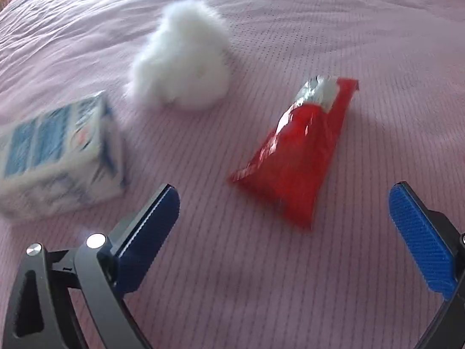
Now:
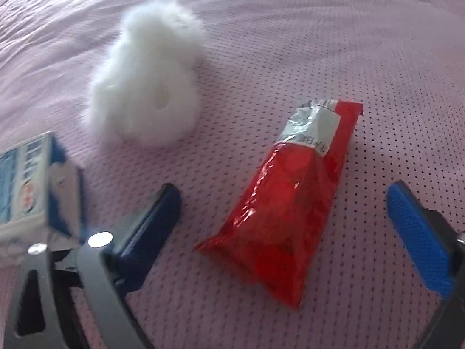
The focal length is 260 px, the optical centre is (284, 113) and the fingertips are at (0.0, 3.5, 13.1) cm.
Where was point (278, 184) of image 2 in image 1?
[292, 129]
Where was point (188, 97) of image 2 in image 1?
[220, 73]
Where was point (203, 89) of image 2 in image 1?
[230, 70]
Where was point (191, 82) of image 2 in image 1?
[222, 62]
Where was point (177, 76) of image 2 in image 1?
[212, 56]
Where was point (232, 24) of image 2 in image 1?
[250, 24]
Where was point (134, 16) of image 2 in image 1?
[175, 9]
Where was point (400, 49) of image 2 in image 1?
[396, 46]
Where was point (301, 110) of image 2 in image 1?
[309, 82]
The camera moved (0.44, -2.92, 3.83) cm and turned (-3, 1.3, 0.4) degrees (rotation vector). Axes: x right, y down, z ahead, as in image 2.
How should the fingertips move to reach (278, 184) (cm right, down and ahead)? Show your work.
In image 1: (292, 129)
Lens distortion: small
Without the rotation = (292, 129) rotated by (3, -1.3, -0.4) degrees = (286, 115)
Disparity in y = 115 - 184 = -69 px
Pixels from centre = 115 - 113 = 2 px
Depth = (focal length * move down - pixels from centre * move ahead) / disparity = (260 * (-2.92) - 2 * 3.83) / (-69) = (-759.2 - 7.66) / (-69) = -766.86 / (-69) = 11.1 cm
Right of the camera = (x - centre x) * depth / focal length = (278 - 284) * 11.1 / 260 = -0.3 cm
Down from the camera = (y - centre y) * depth / focal length = (184 - 113) * 11.1 / 260 = 3.0 cm
Offset = (right, down, depth) - fingertips = (-0.3, 3.0, 11.1) - (0.0, 3.5, 13.1) = (-0.3, -0.5, -2.0) cm
Between the fingers? yes
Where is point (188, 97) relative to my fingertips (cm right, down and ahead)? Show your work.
In image 1: (220, 73)
Lens distortion: small
Without the rotation = (220, 73) rotated by (3, -1.3, -0.4) degrees = (213, 59)
Disparity in y = 59 - 97 = -38 px
Pixels from centre = 59 - 113 = -54 px
Depth = (focal length * move down - pixels from centre * move ahead) / disparity = (260 * (-2.92) - (-54) * 3.83) / (-38) = (-759.2 - (-206.82)) / (-38) = -552.38 / (-38) = 14.5 cm
Right of the camera ~ -5.6 cm
Down from the camera ~ -0.9 cm
Offset = (right, down, depth) - fingertips = (-5.6, -0.9, 14.5) - (0.0, 3.5, 13.1) = (-5.6, -4.4, 1.4) cm
Between the fingers? no
